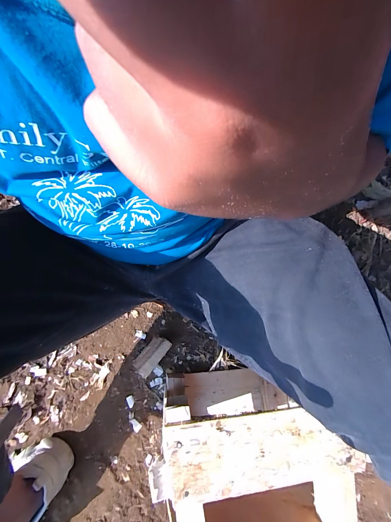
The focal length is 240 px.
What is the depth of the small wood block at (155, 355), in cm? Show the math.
Edges: (165, 338), (137, 373)
Physical size ≈ 9.4 cm
Size in pixels = √((165 − 137)² + (373 − 338)²) = 45 px
Distance from the camera = focal length × physical size / size in pixels = 240 × 9.4 / 45 = 50.1 cm
